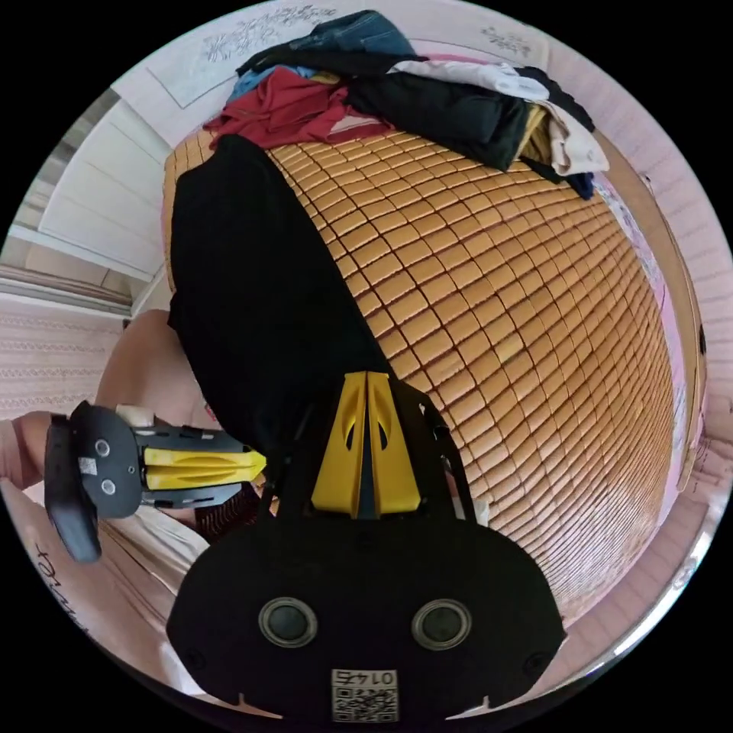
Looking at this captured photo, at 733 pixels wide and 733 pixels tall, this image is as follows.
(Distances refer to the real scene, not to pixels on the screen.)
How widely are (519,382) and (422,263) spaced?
17.0cm

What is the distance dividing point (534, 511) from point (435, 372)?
25.2cm

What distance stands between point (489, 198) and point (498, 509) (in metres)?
0.401

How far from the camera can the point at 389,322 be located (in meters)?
0.210

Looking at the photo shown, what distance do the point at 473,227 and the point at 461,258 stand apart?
0.050 m

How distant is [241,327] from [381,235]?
18.3 centimetres

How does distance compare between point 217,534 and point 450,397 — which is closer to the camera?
point 450,397

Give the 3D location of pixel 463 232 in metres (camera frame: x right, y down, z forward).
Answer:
(0.116, -0.164, 0.201)

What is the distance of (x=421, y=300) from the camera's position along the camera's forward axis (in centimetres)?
20.8

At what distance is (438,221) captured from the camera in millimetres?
203

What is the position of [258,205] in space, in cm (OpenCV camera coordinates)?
(-13.7, -21.8, 20.6)

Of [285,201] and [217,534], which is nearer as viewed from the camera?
[285,201]

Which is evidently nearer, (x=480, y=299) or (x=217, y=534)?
(x=480, y=299)

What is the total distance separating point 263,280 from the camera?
206 mm

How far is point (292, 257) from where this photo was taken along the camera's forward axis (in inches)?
8.06

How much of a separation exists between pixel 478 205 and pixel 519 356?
0.195 m

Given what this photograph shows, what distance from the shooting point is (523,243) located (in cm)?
19.6

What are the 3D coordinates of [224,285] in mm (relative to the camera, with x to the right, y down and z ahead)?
(-164, -104, 208)

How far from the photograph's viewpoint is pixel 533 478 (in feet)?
0.667

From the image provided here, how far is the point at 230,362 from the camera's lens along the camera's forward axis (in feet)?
0.686

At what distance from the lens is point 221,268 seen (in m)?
0.208
